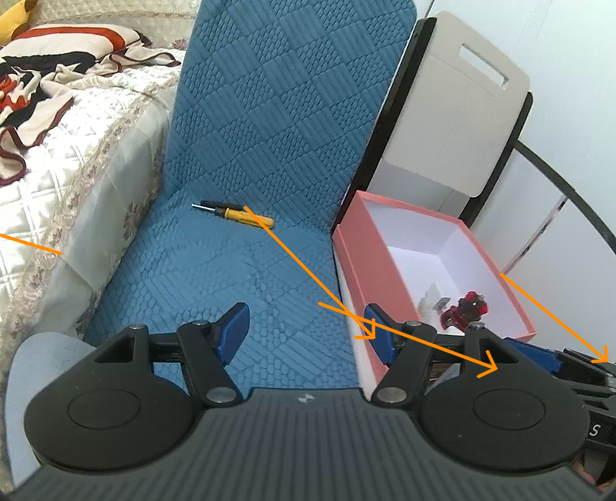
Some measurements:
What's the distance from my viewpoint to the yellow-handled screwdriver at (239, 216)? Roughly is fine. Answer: 21 inches.
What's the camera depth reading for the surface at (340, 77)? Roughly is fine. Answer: 17 inches.
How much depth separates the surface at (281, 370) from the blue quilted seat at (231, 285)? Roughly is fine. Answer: 3 inches.
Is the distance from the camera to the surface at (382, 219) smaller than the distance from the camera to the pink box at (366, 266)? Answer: Nope.
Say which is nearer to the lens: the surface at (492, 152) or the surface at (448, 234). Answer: The surface at (492, 152).
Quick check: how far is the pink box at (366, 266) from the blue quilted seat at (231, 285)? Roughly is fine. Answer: 8 inches.
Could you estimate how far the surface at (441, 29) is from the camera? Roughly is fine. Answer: 15 inches.
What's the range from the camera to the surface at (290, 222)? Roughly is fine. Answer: 23 inches.
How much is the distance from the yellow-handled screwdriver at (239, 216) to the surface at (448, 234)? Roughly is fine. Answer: 19 inches.
